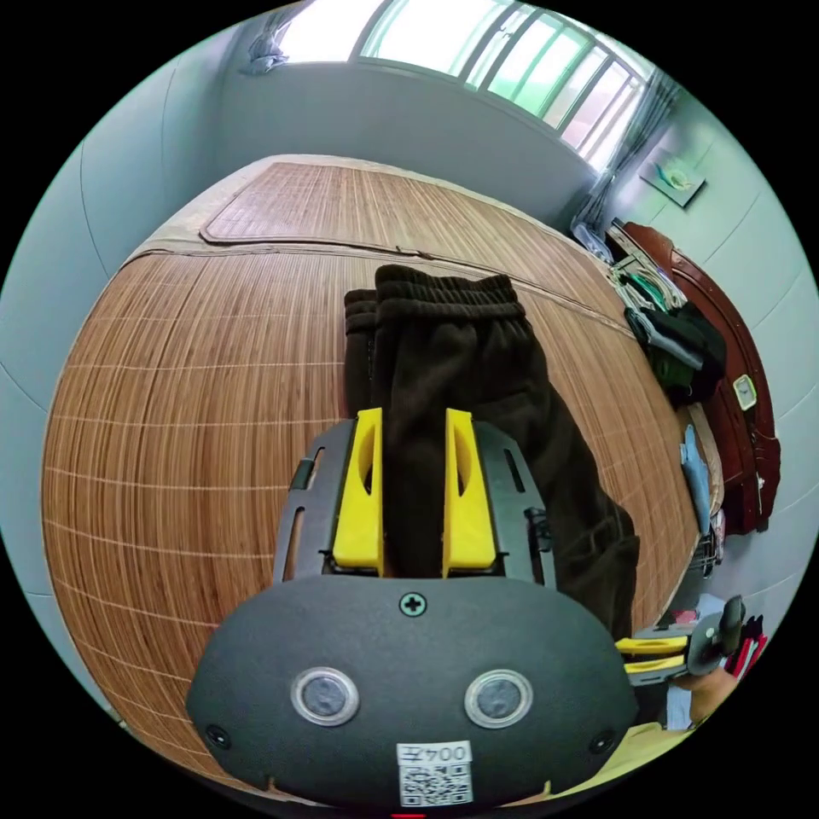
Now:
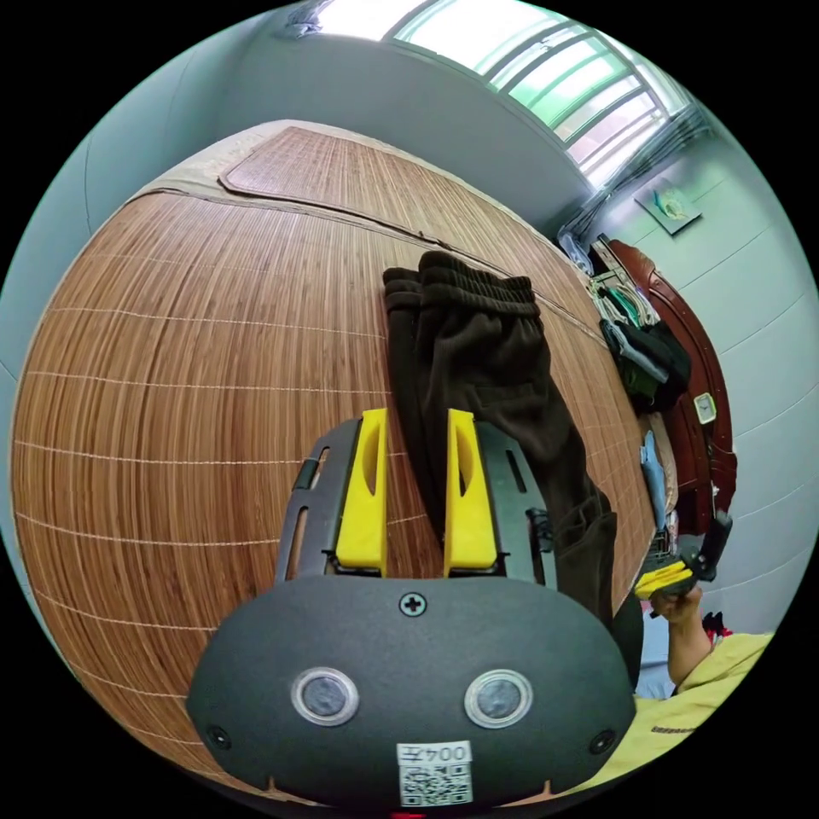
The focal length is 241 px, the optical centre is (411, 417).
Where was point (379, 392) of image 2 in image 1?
[332, 419]
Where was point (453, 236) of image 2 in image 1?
[438, 244]
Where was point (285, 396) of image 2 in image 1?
[243, 430]
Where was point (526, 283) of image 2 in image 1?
[505, 282]
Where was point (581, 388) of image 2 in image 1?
[600, 388]
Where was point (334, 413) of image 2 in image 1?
[287, 443]
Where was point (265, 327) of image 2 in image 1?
[231, 368]
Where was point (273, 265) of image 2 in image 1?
[242, 308]
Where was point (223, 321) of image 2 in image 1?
[199, 367]
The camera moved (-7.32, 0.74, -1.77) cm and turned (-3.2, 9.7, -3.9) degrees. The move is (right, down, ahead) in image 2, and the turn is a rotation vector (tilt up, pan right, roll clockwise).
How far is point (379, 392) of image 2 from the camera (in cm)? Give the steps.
Match in image 1: (332, 419)
Lens distortion: small
Without the rotation = (332, 419) rotated by (3.2, -9.7, 3.9) degrees = (284, 398)
Parallax in x = 284 - 379 = -95 px
Pixels from centre = 284 - 411 = -127 px
Depth = (focal length * move right - pixels from centre * move ahead) / parallax = (241 * (-7.32) - (-127) * (-1.77)) / (-95) = (-1764.12 - 224.79) / (-95) = -1988.91 / (-95) = 20.9 cm
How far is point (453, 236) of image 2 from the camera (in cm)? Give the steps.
Match in image 1: (438, 244)
Lens distortion: too large to triangulate
Depth ~ 39.5 cm
